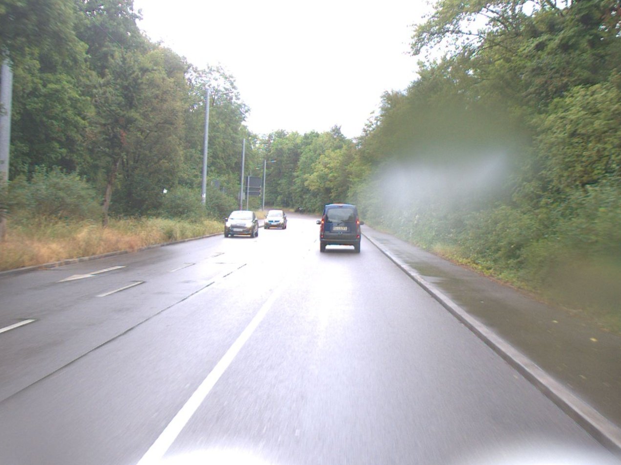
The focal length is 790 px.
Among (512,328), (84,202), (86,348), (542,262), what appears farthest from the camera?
(84,202)

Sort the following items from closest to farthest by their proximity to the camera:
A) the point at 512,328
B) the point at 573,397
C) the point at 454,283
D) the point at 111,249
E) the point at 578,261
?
the point at 573,397
the point at 512,328
the point at 578,261
the point at 454,283
the point at 111,249

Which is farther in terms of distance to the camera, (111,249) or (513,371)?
(111,249)

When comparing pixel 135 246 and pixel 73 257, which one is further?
pixel 135 246

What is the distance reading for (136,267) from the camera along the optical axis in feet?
70.5

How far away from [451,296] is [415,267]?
7556 millimetres

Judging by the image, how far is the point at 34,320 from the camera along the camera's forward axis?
11.3 m

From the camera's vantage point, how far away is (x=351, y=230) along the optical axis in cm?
3033

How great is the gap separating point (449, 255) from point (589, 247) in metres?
13.7

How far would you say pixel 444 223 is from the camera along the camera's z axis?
104 ft

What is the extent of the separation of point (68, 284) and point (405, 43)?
14485 mm

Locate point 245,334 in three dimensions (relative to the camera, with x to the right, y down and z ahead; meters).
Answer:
(-0.83, 1.24, 10.18)

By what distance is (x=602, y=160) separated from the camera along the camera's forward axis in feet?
51.9

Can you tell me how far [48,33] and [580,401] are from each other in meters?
13.1

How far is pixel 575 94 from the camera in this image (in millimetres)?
17470

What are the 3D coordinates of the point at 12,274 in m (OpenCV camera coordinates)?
(-6.59, 0.88, 18.10)

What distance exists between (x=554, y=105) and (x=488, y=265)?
5334 millimetres

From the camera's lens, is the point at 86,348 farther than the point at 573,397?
Yes

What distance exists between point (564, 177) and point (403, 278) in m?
4.96

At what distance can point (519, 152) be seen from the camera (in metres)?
20.0

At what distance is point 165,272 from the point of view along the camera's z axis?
785 inches

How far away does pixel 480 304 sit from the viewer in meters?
12.9

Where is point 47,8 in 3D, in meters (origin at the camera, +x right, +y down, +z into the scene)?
(-4.57, -3.74, 14.08)
